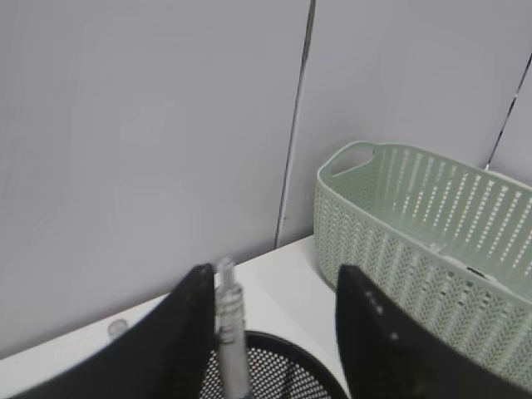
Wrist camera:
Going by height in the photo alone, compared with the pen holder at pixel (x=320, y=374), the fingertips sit higher.
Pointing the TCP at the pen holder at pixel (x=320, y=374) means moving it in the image down.
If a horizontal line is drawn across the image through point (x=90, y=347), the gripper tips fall above it.
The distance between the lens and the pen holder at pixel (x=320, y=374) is 0.164 m.
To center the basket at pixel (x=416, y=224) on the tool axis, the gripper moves 0.146 m to the right and 0.110 m down.
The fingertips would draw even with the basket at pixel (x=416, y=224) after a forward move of 0.264 m.
